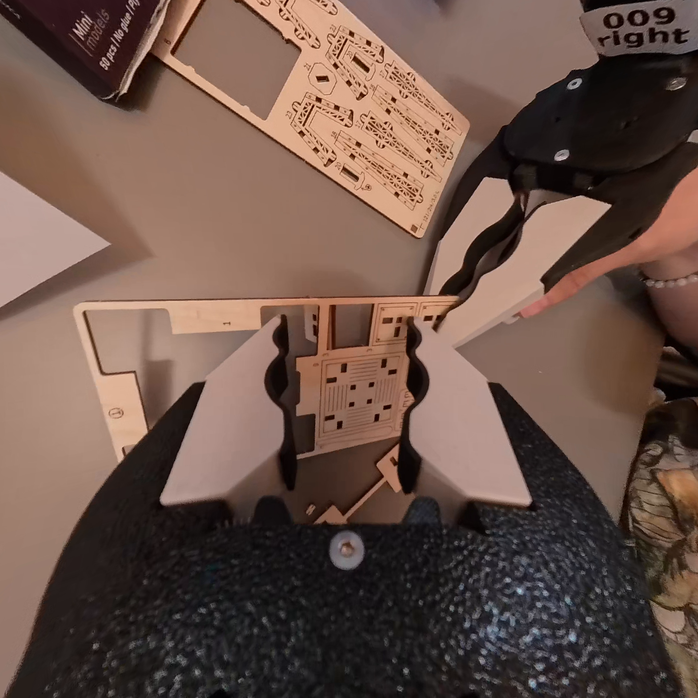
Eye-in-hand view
Now determine: pixel [3, 493] or pixel [530, 452], which is farther from the camera? Pixel [3, 493] is the farther one.
Tell me the distance between the camera and pixel [123, 207]. Roughly is fine. Maybe 14 cm.
In three-dimensional space, how far apart are pixel [3, 493] and pixel [123, 207]? Roughly is fine. Approximately 13 cm.
Does the camera see pixel [333, 352] from a shorter distance than pixel [379, 244]? Yep.
